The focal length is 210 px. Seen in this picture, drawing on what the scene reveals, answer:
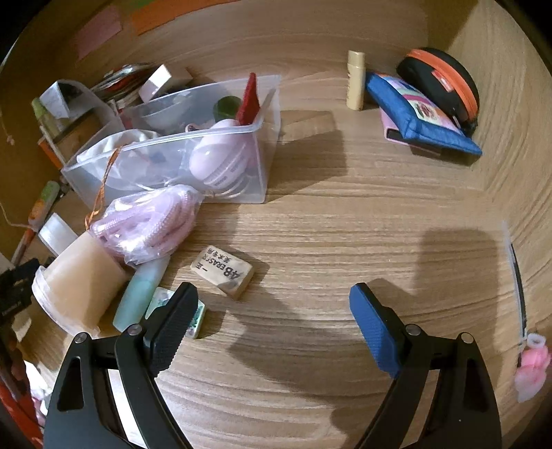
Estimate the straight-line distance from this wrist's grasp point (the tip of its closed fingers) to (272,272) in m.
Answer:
0.01

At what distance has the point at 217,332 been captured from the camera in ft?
0.39

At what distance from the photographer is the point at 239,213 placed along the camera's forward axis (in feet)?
0.58

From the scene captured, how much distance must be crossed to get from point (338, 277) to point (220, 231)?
0.10 m

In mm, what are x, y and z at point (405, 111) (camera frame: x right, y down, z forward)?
(140, -125, 167)

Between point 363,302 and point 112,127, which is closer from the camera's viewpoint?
point 363,302

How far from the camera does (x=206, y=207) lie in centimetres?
18.8

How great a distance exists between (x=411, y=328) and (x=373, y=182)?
0.494ft

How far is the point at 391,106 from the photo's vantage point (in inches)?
7.46

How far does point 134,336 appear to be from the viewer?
61mm

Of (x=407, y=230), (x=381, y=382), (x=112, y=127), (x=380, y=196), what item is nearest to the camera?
(x=381, y=382)

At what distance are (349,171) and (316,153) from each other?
0.146 feet

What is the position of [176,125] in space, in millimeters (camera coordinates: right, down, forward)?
(-151, -164, 282)

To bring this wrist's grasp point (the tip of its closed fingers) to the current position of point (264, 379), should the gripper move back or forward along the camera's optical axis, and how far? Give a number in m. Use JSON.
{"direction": "back", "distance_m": 0.030}

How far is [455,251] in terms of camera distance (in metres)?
0.13

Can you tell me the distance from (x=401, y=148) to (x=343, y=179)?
11.0cm

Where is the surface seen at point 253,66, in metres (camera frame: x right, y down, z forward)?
(-0.034, -0.280, 0.285)

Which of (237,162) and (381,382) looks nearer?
(381,382)

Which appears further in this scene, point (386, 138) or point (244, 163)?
point (386, 138)

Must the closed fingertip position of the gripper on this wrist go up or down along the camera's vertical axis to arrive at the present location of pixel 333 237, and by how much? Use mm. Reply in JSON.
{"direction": "up", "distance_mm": 31}

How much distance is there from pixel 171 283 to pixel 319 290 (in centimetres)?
10.6

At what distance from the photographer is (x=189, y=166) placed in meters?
0.15

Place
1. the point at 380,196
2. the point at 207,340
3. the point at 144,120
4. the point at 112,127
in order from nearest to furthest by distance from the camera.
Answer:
the point at 207,340, the point at 380,196, the point at 112,127, the point at 144,120

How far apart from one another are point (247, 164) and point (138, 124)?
0.28 m

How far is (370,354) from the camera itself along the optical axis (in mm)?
99

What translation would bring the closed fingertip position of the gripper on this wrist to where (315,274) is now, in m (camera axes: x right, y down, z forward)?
(0.027, -0.007, 0.007)

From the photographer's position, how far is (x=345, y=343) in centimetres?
10.6
